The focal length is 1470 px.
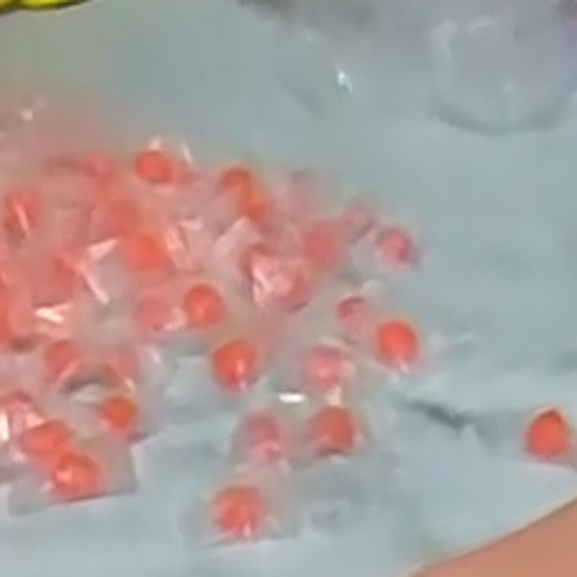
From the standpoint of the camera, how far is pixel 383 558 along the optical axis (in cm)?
63.4

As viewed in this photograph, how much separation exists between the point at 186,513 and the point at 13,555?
73 mm

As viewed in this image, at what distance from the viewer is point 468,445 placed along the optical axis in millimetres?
667

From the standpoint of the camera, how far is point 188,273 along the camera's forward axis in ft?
2.525

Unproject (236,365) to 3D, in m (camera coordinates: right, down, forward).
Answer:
(-0.025, 0.037, 0.720)

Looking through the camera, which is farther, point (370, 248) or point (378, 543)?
point (370, 248)

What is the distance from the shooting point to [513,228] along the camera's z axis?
2.629 feet

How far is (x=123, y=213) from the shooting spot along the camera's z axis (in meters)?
0.773

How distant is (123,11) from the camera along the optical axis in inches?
43.30

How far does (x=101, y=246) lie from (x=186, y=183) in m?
0.066

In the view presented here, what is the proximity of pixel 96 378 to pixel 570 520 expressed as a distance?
0.406 meters

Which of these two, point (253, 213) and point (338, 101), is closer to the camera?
point (253, 213)

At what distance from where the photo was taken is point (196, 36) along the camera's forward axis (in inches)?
45.14

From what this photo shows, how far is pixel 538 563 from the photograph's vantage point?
34.3cm

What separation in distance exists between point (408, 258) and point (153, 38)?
0.431m

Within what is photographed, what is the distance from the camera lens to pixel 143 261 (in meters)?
0.772

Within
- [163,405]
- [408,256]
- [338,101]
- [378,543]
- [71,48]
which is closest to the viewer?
[378,543]

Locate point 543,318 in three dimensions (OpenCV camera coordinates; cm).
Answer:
(13.1, 1.6, 75.3)

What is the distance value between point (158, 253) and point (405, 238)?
0.428 feet

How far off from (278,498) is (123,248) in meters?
0.176

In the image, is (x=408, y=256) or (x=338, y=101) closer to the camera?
(x=408, y=256)

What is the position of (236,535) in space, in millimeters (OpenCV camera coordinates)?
(-21, 103, 636)

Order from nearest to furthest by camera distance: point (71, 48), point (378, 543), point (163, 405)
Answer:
point (378, 543), point (163, 405), point (71, 48)
